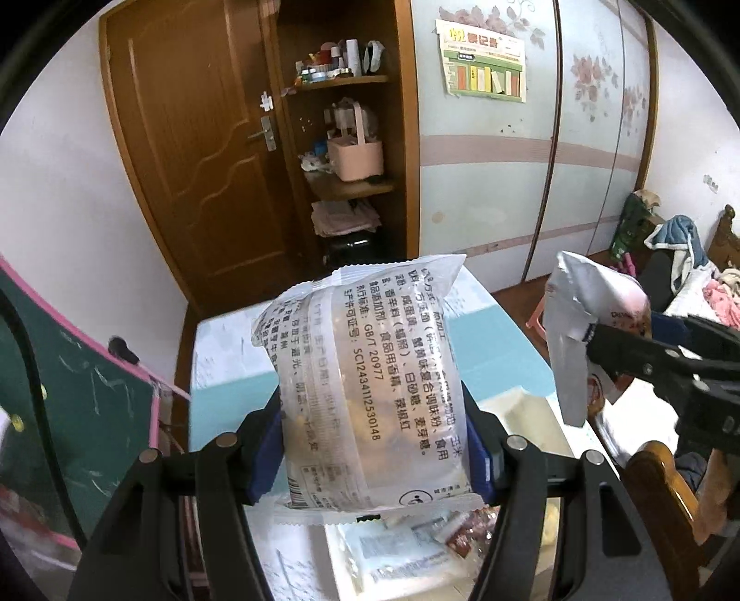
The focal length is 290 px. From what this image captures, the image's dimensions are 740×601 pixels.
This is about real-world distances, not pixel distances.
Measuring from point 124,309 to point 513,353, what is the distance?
1373 millimetres

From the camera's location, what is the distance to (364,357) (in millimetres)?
90

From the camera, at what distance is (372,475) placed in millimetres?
79

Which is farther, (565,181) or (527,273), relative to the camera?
(527,273)

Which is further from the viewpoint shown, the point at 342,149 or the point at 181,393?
the point at 342,149

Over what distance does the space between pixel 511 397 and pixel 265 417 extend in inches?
14.17

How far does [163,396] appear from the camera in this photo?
40.54 inches

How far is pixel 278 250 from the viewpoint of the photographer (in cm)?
159.8

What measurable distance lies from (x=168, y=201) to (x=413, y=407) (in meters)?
1.639

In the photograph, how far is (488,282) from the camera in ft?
4.663

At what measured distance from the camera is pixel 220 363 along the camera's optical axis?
0.509 m

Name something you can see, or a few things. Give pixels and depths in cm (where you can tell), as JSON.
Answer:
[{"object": "white pastry packet", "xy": [578, 332], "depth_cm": 10.9}, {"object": "clear printed snack bag", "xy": [365, 383]}]

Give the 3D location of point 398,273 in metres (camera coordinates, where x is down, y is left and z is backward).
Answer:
(-0.015, -0.012, -0.110)

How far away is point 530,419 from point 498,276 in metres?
1.230

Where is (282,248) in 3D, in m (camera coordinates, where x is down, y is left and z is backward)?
(-0.379, 0.507, -1.600)

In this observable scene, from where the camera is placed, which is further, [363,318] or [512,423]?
[512,423]

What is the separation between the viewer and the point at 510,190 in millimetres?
1053

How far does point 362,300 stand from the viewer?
0.327 ft
